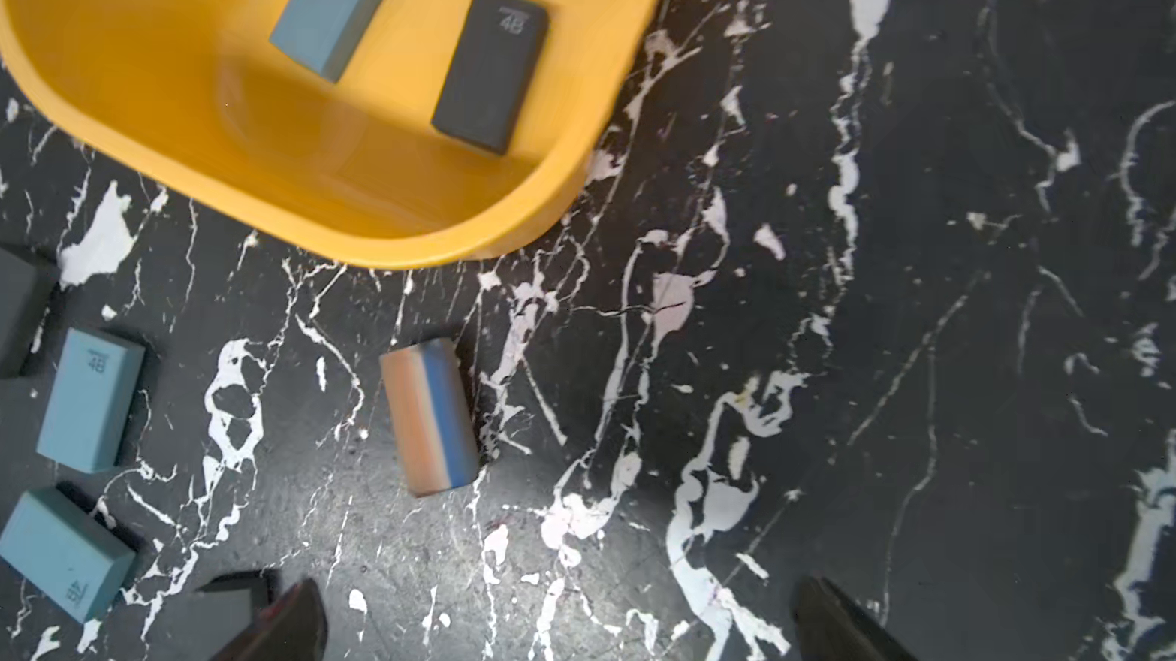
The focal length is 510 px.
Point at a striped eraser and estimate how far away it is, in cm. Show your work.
Pixel: (430, 417)
Edges: (392, 423), (471, 408)
Size in the image = √((471 - 392)² + (423 - 408)²) = 80 px
Real size ≈ 2.5 cm
Distance = focal length · real size / size in the image = 510 · 2.5 / 80 = 15.9 cm
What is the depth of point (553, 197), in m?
0.105
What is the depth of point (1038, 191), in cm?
15.0
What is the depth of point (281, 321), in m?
0.182
